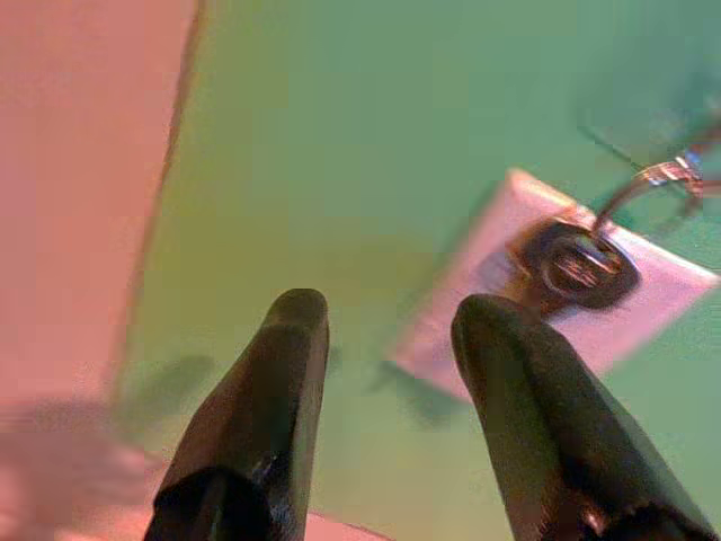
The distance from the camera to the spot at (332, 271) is 12.9 centimeters.
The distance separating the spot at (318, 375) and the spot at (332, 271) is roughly 4.8 centimeters.
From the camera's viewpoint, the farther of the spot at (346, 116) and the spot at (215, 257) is the spot at (215, 257).
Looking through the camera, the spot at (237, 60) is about 9.5 centimeters away.
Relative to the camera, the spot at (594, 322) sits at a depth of 12.9 centimeters.
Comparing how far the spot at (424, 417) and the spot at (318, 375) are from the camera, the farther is the spot at (424, 417).
